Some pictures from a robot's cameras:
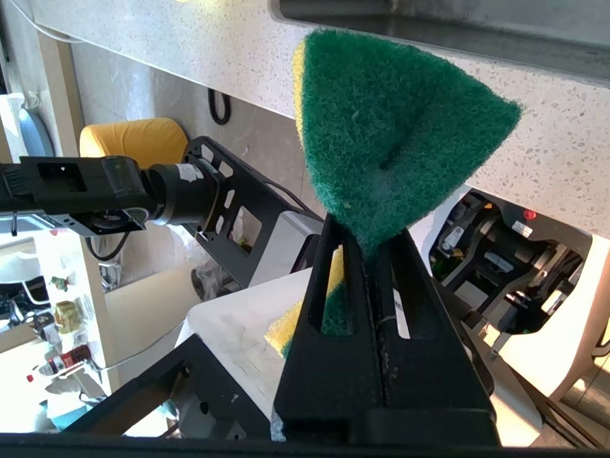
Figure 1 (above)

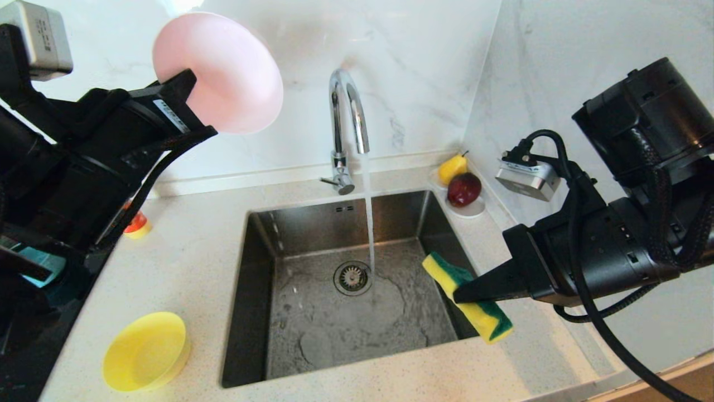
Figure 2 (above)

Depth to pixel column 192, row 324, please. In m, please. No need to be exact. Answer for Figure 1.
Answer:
0.3
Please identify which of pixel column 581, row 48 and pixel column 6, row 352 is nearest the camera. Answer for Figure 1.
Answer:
pixel column 581, row 48
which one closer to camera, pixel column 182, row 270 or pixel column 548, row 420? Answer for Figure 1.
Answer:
pixel column 548, row 420
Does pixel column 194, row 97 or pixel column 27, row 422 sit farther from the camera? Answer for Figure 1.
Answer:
pixel column 27, row 422
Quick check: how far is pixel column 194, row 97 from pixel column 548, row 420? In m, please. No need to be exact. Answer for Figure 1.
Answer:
2.2
